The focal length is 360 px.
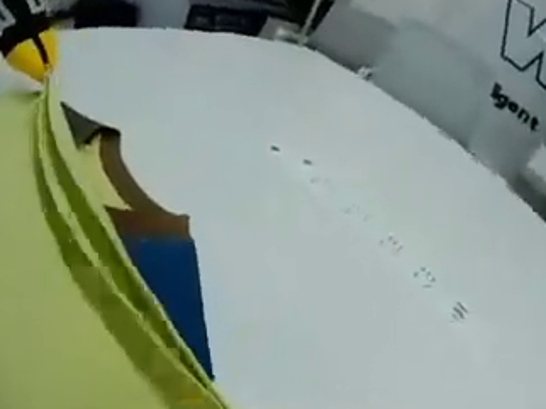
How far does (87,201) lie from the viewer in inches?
7.21

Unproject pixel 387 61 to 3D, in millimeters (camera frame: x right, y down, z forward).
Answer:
(451, -560, 1271)

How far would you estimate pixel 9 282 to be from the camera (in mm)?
132

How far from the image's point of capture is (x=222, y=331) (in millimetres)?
175

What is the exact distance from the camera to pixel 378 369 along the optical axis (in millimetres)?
190

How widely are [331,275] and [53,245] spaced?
17.6 centimetres

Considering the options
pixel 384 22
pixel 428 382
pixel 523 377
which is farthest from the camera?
pixel 384 22

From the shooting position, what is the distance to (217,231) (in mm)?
234

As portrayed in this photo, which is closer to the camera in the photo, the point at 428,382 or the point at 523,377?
the point at 428,382

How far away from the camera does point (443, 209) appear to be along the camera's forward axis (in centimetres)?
41.0

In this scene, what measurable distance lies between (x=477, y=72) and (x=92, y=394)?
1495mm

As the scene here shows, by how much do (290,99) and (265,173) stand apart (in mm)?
238

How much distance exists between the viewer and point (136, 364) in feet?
0.43

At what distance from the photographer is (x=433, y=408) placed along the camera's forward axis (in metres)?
0.18

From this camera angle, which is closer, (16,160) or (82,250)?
(82,250)

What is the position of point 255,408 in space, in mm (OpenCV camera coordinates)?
(-6, 94, 147)

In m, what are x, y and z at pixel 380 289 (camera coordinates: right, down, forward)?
(0.079, 0.059, 0.248)

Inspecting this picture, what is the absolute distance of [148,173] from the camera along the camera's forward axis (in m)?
0.26

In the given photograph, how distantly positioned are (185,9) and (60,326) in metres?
2.14

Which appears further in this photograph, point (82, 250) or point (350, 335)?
point (350, 335)

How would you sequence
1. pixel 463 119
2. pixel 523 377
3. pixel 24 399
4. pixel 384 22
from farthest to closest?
1. pixel 384 22
2. pixel 463 119
3. pixel 523 377
4. pixel 24 399

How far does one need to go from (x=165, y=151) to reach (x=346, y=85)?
1.855 ft

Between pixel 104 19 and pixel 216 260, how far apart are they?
2620mm
